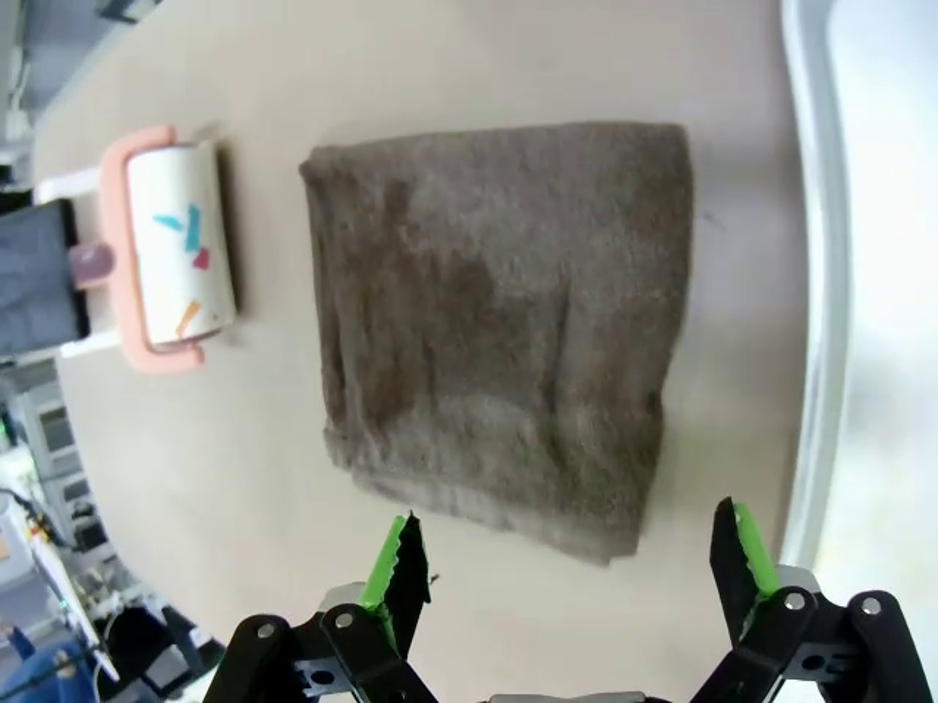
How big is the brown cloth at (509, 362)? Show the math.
Real size ~ 15.6 cm
Endpoints: (493, 130), (521, 532)
Apparent size = sqrt((521 - 493)**2 + (532 - 130)**2) = 403 px
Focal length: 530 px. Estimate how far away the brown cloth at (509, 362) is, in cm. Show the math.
Distance from the camera = focal length * real size / apparent size = 530 * 15.6 / 403 = 20.5 cm
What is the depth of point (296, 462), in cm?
30.2
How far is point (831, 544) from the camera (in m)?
0.16
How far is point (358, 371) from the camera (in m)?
0.24
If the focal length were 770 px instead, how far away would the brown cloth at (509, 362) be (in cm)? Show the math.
Distance from the camera = focal length * real size / apparent size = 770 * 15.6 / 403 = 29.8 cm
